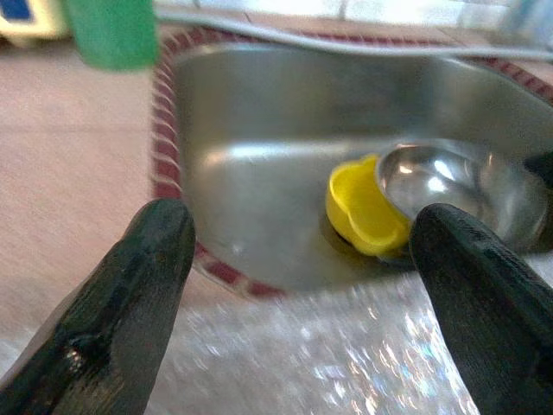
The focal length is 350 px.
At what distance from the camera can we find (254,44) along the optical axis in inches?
14.61

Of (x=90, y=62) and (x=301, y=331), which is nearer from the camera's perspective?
(x=301, y=331)

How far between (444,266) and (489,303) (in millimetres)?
18

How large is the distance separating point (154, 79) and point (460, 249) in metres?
0.255

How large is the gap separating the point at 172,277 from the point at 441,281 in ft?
0.217

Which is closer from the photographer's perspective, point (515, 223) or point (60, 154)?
point (60, 154)

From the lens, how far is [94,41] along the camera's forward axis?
9.61 inches

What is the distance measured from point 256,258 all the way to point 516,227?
26.5 cm

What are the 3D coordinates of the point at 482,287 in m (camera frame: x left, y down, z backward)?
(-0.041, 0.016, -0.070)

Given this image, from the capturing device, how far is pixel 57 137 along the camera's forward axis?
0.196m

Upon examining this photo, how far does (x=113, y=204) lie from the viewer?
165 millimetres

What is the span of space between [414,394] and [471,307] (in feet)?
0.157

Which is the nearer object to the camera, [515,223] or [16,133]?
[16,133]

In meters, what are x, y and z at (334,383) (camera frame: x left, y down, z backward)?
(-0.017, 0.052, -0.105)

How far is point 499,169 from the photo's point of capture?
38.5 cm

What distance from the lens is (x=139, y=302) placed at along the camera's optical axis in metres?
0.067

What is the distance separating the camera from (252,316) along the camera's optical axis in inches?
4.55

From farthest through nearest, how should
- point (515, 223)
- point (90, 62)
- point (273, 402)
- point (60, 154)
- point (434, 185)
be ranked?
point (434, 185)
point (515, 223)
point (90, 62)
point (60, 154)
point (273, 402)

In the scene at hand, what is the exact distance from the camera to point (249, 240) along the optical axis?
1.191 ft

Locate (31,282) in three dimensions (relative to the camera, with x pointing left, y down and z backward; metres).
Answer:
(0.094, 0.027, -0.131)

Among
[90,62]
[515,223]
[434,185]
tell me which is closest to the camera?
[90,62]

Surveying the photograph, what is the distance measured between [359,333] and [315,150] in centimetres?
37.8

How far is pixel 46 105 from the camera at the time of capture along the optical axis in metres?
0.216
